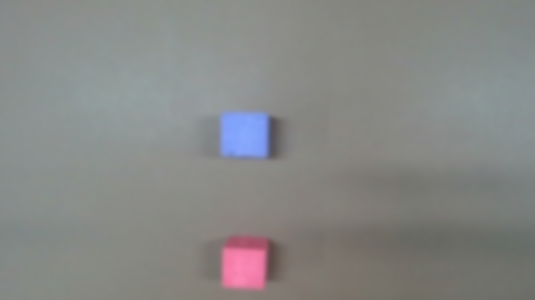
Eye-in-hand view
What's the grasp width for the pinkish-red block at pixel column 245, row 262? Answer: It's about 64 millimetres across.
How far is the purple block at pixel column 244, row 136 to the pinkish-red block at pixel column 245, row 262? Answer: Somewhere around 177 millimetres.
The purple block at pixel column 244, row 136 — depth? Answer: Around 512 millimetres.
